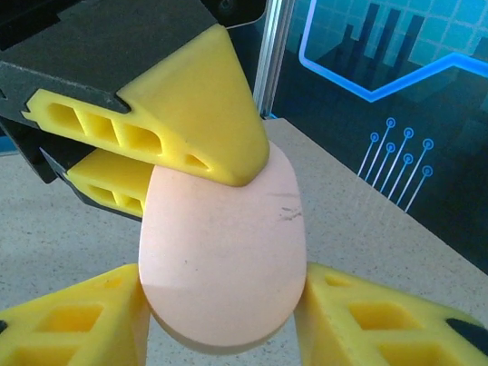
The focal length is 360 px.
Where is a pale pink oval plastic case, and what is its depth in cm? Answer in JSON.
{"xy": [222, 248], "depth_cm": 8.3}
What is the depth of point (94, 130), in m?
0.09
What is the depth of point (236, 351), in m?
0.08
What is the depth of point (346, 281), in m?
0.08
